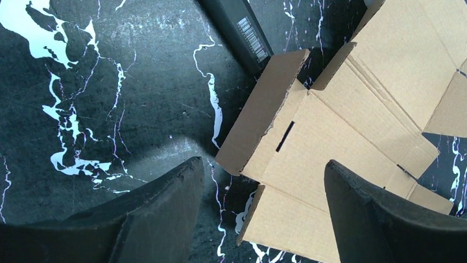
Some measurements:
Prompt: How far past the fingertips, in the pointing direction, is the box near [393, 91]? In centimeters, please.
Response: Roughly 13.5 cm.

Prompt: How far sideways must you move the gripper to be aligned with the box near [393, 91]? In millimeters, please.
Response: Roughly 133 mm right for the box near [393, 91].

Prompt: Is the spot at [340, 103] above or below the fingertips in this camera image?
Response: The spot at [340, 103] appears above the fingertips in the camera image.

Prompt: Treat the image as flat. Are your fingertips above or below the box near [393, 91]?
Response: The fingertips appear below the box near [393, 91] in the image.

